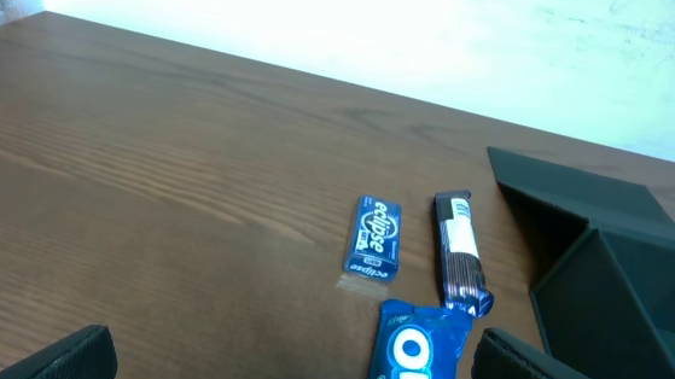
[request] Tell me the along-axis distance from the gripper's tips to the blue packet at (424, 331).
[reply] 108mm
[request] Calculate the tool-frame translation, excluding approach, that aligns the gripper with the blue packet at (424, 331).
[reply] 80mm to the right, then 96mm down
